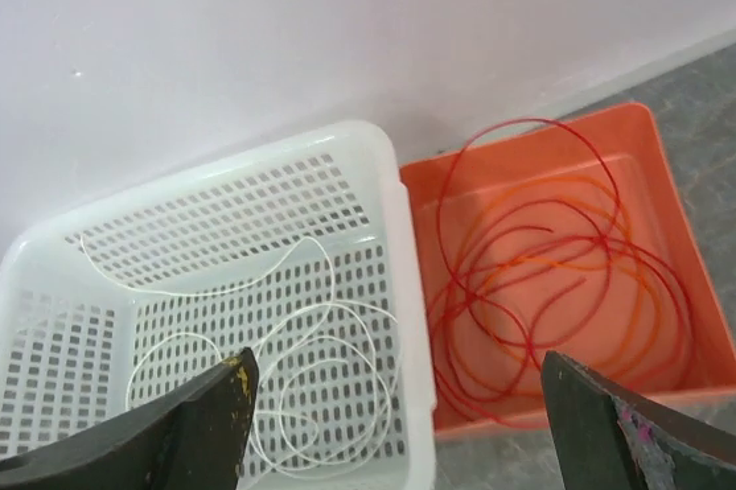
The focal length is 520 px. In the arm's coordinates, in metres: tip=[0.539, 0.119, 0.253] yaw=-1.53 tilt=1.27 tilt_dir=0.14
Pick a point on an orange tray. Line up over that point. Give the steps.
Orange tray: pixel (621, 131)
Where the gripper would land: (512, 445)
Offset right in the image ≈ 0.101 m
Offset up in the image ≈ 0.206 m
Image right, in the arm's axes = (cos(yaw), sin(yaw)) = (cos(-1.53), sin(-1.53)) = (0.041, -0.999)
Image up, in the arm's axes = (-sin(yaw), cos(yaw)) = (0.999, 0.041)
Move = offset right × image right + offset up × image up = 0.101 × (0.041, -0.999) + 0.206 × (0.999, 0.041) = (0.210, -0.092) m
New position = tip + move = (0.539, 0.119) + (0.210, -0.092) = (0.749, 0.027) m
Length of the move = √(0.210² + (-0.092)²) = 0.229 m
Lined up to begin with (within 0.02 m)? 0.229 ≥ 0.02, so no
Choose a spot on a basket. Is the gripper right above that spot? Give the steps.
Basket: pixel (74, 318)
Where the gripper would land: (512, 445)
Offset right in the image ≈ -0.364 m
Offset up in the image ≈ 0.117 m
Image right, in the arm's axes = (cos(yaw), sin(yaw)) = (cos(-1.53), sin(-1.53)) = (0.041, -0.999)
Image up, in the arm's axes = (-sin(yaw), cos(yaw)) = (0.999, 0.041)
Move = offset right × image right + offset up × image up = -0.364 × (0.041, -0.999) + 0.117 × (0.999, 0.041) = (0.102, 0.368) m
New position = tip + move = (0.539, 0.119) + (0.102, 0.368) = (0.641, 0.487) m
Length of the move = √(0.102² + 0.368²) = 0.382 m
Lined up (within 0.02 m)? 0.382 ≥ 0.02, so no
